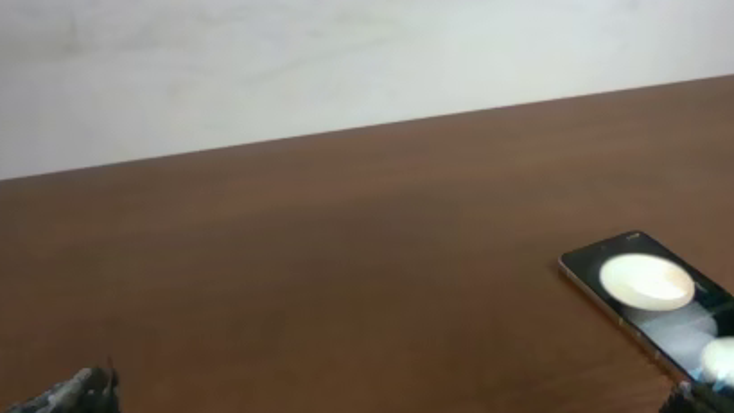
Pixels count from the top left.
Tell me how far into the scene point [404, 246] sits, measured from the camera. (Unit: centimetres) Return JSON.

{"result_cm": 43.3}

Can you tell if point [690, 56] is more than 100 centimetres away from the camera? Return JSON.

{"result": false}

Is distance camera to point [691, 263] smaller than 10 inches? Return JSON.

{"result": false}

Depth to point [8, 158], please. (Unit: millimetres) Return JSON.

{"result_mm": 593}

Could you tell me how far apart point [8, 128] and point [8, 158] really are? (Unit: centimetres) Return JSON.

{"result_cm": 3.3}

